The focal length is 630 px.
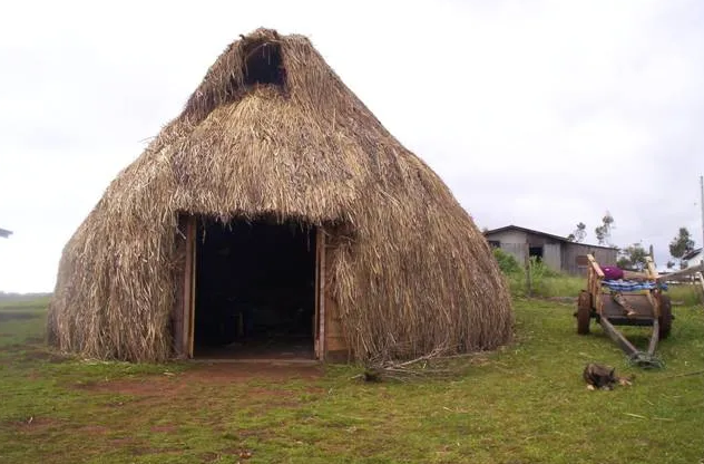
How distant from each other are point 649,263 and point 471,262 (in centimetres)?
309

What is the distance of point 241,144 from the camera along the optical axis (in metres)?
9.63

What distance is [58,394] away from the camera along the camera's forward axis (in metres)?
6.93

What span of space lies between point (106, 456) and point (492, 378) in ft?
15.3

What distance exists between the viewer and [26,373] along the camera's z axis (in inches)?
321

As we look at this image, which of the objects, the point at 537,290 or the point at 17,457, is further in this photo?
the point at 537,290

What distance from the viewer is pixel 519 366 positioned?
8.55m

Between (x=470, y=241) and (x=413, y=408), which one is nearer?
(x=413, y=408)

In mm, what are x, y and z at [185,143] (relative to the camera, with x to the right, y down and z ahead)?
(-2567, -1366, 9781)

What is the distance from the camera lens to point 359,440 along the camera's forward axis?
17.2 feet

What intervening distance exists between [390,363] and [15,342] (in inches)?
275

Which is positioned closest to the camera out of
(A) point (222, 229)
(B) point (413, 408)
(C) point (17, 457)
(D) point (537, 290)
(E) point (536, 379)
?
(C) point (17, 457)

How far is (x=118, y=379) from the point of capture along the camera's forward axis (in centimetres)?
782

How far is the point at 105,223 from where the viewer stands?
923 centimetres

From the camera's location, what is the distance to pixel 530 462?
462 cm

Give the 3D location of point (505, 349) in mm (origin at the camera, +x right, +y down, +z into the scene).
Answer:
(2393, 1835, 9914)

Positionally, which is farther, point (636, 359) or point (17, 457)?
point (636, 359)

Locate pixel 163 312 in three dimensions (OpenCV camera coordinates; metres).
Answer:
(-2.61, 1.12, 8.79)

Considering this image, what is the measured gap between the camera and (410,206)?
31.5ft

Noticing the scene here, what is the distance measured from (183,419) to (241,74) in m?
6.98

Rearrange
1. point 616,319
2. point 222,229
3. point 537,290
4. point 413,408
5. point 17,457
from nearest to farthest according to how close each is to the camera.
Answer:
point 17,457 < point 413,408 < point 616,319 < point 222,229 < point 537,290

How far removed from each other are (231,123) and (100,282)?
125 inches

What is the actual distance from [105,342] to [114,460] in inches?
177
